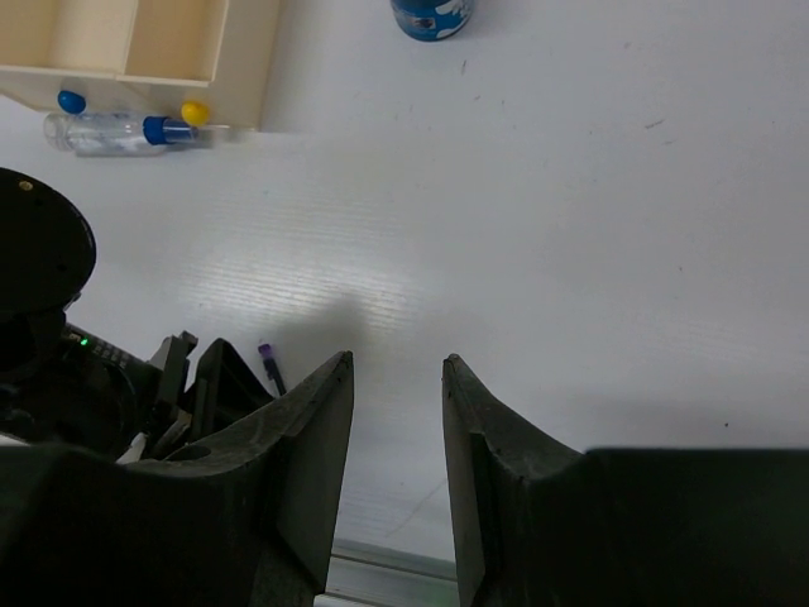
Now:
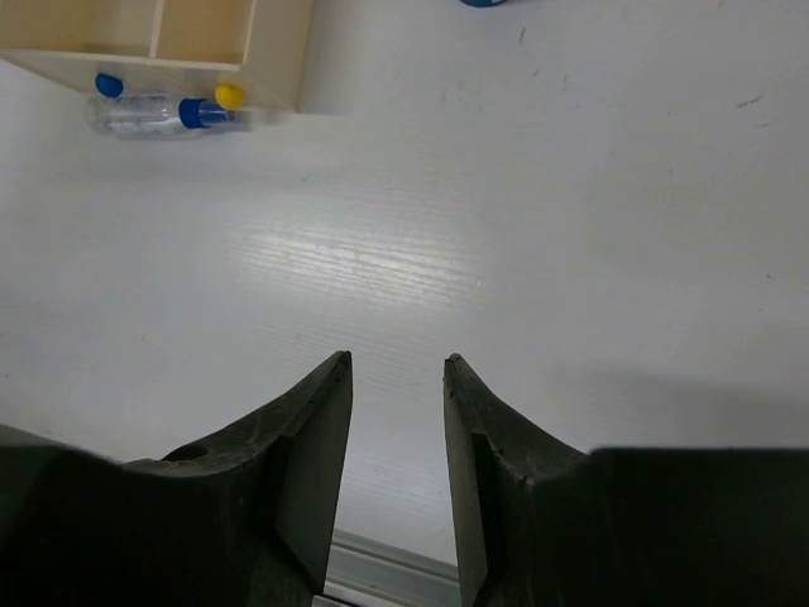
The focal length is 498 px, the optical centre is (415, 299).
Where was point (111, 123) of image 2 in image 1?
[72, 138]
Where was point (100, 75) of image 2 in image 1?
[63, 92]
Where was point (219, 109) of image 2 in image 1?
[184, 126]
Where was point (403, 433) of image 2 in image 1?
[364, 430]
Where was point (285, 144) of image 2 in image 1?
[247, 160]
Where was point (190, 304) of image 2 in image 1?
[149, 314]
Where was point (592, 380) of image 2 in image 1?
[537, 369]
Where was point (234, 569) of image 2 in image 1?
on the gripper
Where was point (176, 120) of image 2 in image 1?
[139, 137]
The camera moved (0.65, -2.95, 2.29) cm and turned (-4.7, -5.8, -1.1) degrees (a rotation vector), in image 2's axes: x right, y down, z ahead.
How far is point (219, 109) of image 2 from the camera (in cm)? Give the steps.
In image 1: (184, 126)
Lens distortion: small
With the camera's turn undone = (184, 126) rotated by (4.7, 5.8, 1.1) degrees = (240, 83)
Parallax in y = 83 − 109 = -26 px
Pixels from centre = 83 − 299 = -216 px
Depth = (focal length × move down − pixels from centre × move ahead) / parallax = (498 × (-2.95) − (-216) × 2.29) / (-26) = (-1469.1 − (-494.64)) / (-26) = -974.46 / (-26) = 37.5 cm
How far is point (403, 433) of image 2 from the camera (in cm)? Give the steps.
In image 1: (364, 430)
Lens distortion: small
With the camera's turn undone = (364, 430) rotated by (4.7, 5.8, 1.1) degrees = (413, 386)
Parallax in y = 386 − 433 = -47 px
Pixels from centre = 386 − 299 = 87 px
Depth = (focal length × move down − pixels from centre × move ahead) / parallax = (498 × (-2.95) − 87 × 2.29) / (-47) = (-1469.1 − 199.23) / (-47) = -1668.33 / (-47) = 35.5 cm
